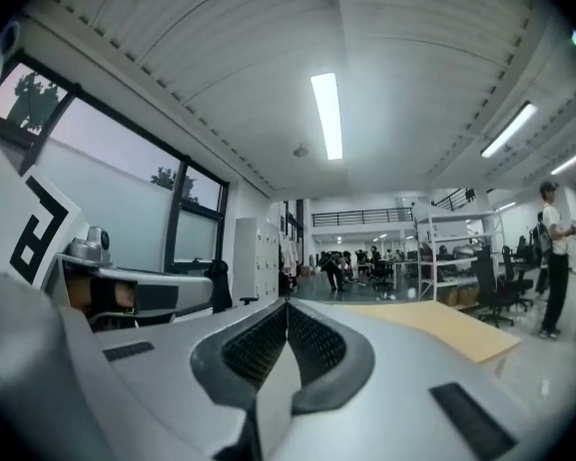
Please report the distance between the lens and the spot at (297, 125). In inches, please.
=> 65.7 inches
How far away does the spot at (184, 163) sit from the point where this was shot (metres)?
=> 1.709 metres
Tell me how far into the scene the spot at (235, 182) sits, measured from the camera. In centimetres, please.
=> 251.9 centimetres
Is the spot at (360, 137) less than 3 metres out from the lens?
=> yep
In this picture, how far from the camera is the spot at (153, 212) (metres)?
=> 1.411 metres
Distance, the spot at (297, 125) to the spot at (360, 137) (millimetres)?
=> 904 millimetres
